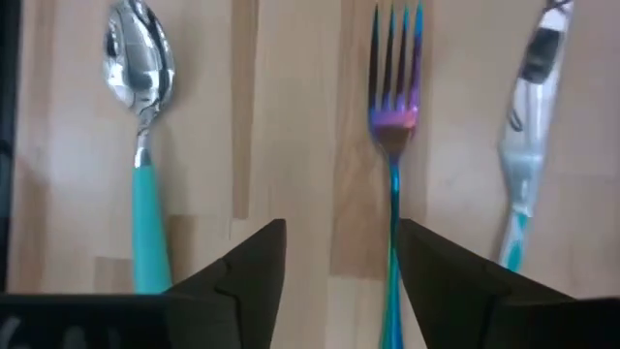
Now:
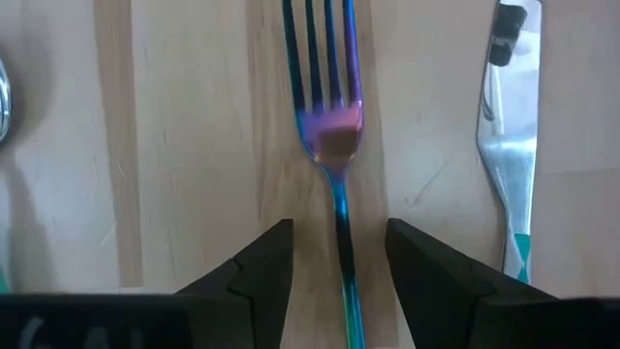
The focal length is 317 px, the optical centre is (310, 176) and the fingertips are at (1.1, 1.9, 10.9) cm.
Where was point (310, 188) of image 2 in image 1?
[373, 165]
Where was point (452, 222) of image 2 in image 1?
[472, 204]
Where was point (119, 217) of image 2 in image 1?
[235, 169]
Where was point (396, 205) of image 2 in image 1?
[434, 185]
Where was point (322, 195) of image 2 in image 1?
[381, 172]
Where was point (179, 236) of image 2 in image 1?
[276, 189]
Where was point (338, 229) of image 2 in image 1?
[391, 198]
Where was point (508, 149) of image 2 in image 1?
[522, 156]
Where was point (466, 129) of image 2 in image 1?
[493, 125]
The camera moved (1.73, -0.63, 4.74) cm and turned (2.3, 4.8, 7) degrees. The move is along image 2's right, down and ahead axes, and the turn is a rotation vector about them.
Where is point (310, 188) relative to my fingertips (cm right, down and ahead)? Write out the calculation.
Same point in image 1: (373, 165)
Lens distortion: small
With the camera's turn undone = (373, 165) rotated by (-2.3, -4.8, -7) degrees = (345, 172)
Disparity in x = 345 − 310 = 35 px
Pixels from centre = 345 − 310 = 35 px
Depth = (focal length × move right − pixels from centre × move ahead) / disparity = (317 × 1.73 − 35 × 4.74) / 35 = (548.41 − 165.9) / 35 = 382.51 / 35 = 10.9 cm
Right of the camera = (x − centre x) × depth / focal length = (310 − 310) × 10.9 / 317 = 0.0 cm
Down from the camera = (y − centre y) × depth / focal length = (188 − 176) × 10.9 / 317 = 0.4 cm
From the fingertips = (right, down, depth) − fingertips = (0.0, 0.4, 10.9) − (1.1, 1.9, 10.9) = (-1.1, -1.5, 0.0) cm
Between the fingers? maybe
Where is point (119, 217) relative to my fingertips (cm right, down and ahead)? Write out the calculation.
Same point in image 1: (235, 169)
Lens distortion: small
With the camera's turn undone = (235, 169) rotated by (-2.3, -4.8, -7) degrees = (207, 193)
Disparity in x = 207 − 119 = 88 px
Pixels from centre = 207 − 310 = -103 px
Depth = (focal length × move right − pixels from centre × move ahead) / disparity = (317 × 1.73 − (-103) × 4.74) / 88 = (548.41 − (-488.22)) / 88 = 1036.63 / 88 = 11.8 cm
Right of the camera = (x − centre x) × depth / focal length = (119 − 310) × 11.8 / 317 = -7.1 cm
Down from the camera = (y − centre y) × depth / focal length = (217 − 176) × 11.8 / 317 = 1.5 cm
From the fingertips = (right, down, depth) − fingertips = (-7.1, 1.5, 11.8) − (1.1, 1.9, 10.9) = (-8.2, -0.4, 0.9) cm
Between the fingers? no
